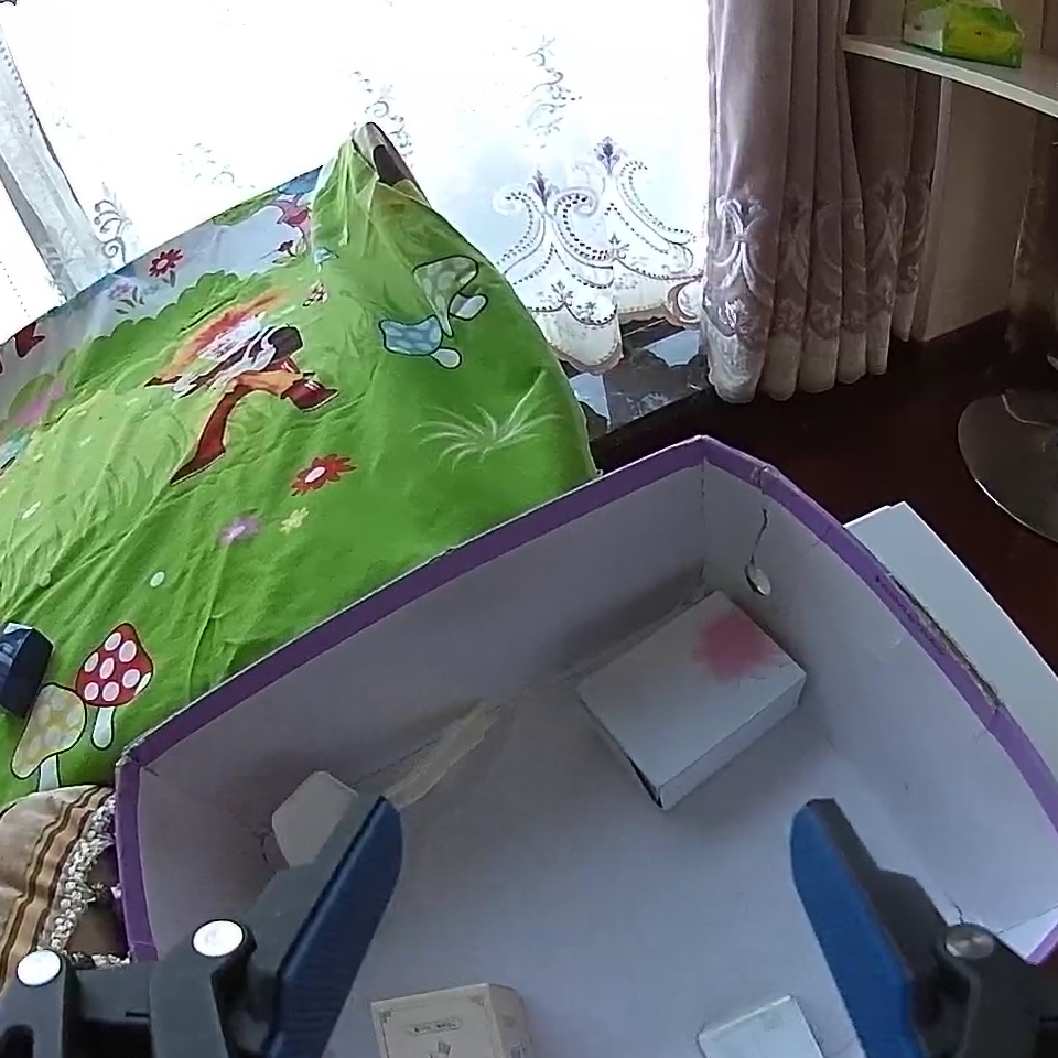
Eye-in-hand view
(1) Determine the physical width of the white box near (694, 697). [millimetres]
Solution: 89 millimetres
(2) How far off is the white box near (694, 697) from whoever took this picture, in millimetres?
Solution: 302 millimetres
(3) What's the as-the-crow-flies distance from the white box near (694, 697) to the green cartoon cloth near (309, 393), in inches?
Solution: 11.4 inches
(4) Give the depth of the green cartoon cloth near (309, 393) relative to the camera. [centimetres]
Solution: 37.3 centimetres
